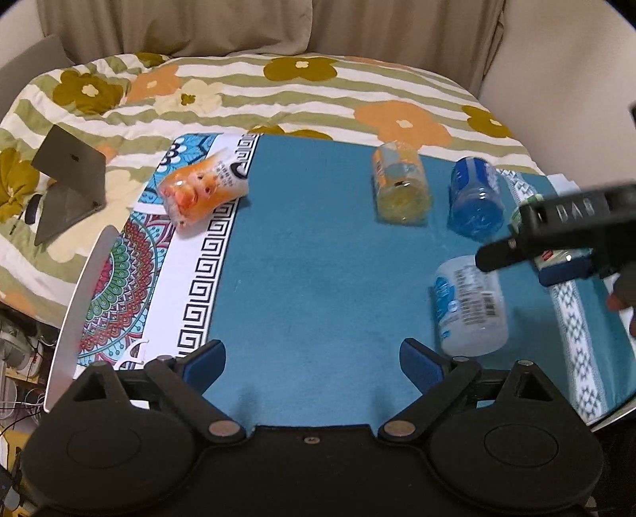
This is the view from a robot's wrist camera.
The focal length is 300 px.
- Looking at this photo, what's the depth of the point at 349,399, in cm?
- 22.3 cm
- Measure the point at 467,393 to the point at 145,73, straight line. Measure in cm.
- 142.2 cm
- What depth would a depth sensor at the camera report for the point at 462,181, in cm?
- 29.5 cm
